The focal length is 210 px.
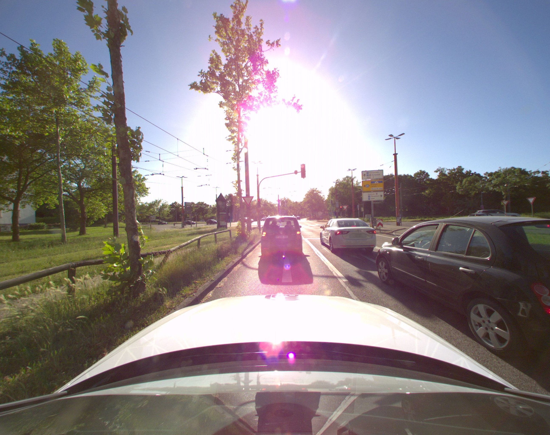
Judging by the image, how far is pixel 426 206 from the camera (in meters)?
61.8

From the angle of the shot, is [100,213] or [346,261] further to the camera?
[100,213]

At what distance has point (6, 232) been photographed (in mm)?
28492

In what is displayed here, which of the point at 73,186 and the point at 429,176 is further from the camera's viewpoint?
the point at 429,176

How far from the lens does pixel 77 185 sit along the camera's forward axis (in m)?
26.1

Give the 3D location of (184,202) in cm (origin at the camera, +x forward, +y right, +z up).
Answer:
(5387, -2476, 356)

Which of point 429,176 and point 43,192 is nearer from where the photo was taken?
point 43,192

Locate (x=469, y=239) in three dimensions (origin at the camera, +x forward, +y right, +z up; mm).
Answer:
(3050, 2822, -337)

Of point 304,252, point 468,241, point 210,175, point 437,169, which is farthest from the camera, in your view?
point 437,169

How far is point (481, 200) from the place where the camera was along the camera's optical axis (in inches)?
2224

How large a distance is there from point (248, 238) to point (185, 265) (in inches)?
307

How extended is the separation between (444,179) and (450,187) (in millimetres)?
9645

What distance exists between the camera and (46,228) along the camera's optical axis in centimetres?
3800

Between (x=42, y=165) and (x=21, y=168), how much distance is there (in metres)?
1.72

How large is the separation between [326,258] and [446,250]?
4.51 metres

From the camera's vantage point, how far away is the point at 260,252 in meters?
8.98

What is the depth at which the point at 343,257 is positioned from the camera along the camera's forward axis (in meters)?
7.74

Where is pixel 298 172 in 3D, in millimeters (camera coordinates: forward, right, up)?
(17413, 1646, 3658)

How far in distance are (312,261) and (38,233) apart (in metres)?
42.2

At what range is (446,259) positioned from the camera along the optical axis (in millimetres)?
2944

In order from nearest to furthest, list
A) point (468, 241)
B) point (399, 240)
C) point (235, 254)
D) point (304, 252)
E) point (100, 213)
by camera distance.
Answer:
point (468, 241) → point (399, 240) → point (235, 254) → point (304, 252) → point (100, 213)

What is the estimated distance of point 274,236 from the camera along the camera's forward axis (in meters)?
7.99

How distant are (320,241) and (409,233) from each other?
8.19 metres
